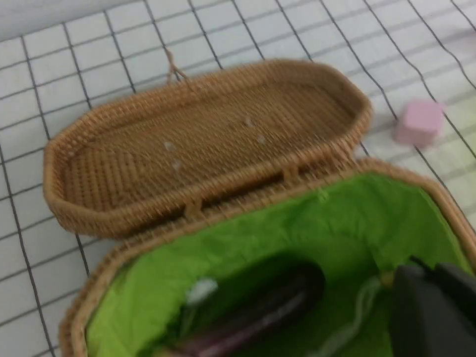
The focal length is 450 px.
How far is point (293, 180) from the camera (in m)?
0.31
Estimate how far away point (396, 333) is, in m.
0.11
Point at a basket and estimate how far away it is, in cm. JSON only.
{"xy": [177, 147], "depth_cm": 40.4}
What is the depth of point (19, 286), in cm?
39.9
